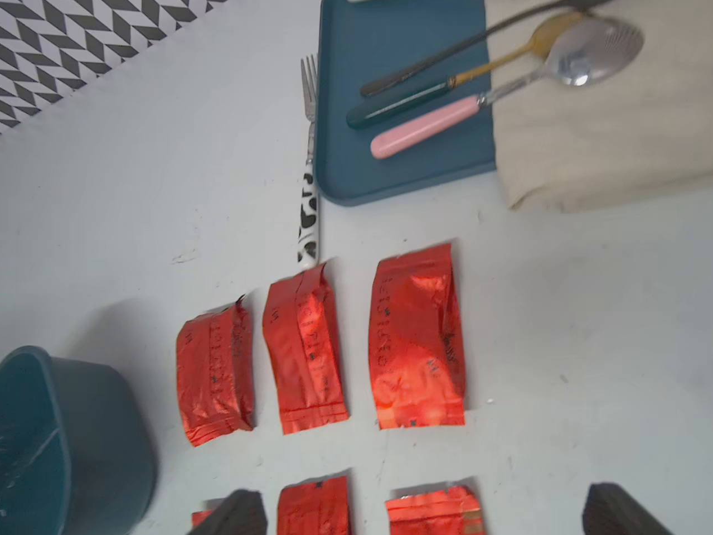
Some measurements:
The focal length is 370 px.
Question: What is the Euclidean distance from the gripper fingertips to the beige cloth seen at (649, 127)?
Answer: Approximately 0.210 m.

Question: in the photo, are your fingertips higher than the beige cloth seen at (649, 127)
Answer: No.

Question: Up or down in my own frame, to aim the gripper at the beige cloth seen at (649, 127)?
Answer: Up.

